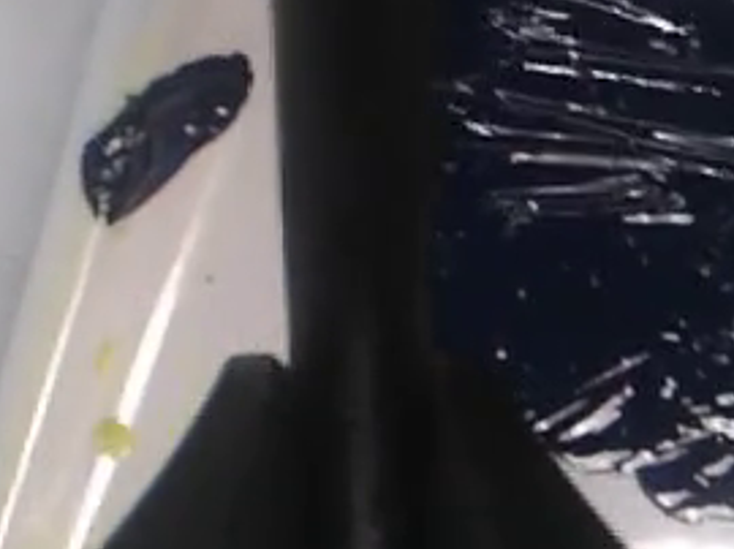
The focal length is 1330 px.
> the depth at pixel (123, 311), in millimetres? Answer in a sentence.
Pixel (123, 311) appears at a camera distance of 179 millimetres.
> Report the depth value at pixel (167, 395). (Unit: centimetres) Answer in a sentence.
Pixel (167, 395) sits 19.1 centimetres from the camera.
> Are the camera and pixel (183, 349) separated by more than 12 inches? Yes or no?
no
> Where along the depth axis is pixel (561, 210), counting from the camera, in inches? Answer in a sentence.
Measured from the camera, pixel (561, 210) is 6.4 inches away.
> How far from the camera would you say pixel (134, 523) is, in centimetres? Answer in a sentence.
The camera is separated from pixel (134, 523) by 9.1 centimetres.
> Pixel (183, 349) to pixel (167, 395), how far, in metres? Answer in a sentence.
The vector from pixel (183, 349) to pixel (167, 395) has a length of 0.010 metres.
